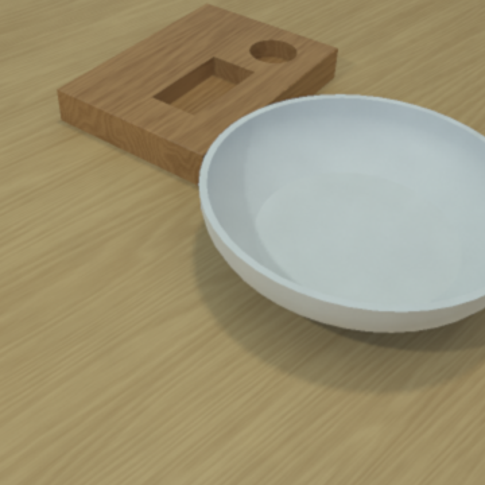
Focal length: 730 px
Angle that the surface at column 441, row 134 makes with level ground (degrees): 78 degrees
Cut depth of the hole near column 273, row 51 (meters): 0.010m
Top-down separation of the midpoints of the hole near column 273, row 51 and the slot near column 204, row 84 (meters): 0.049m
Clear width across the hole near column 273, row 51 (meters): 0.025m
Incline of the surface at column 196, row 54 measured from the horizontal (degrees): 0 degrees
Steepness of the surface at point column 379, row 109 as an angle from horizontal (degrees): 84 degrees
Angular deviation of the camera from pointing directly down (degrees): 47 degrees
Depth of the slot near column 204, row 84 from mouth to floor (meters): 0.011m
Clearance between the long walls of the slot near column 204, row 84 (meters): 0.026m
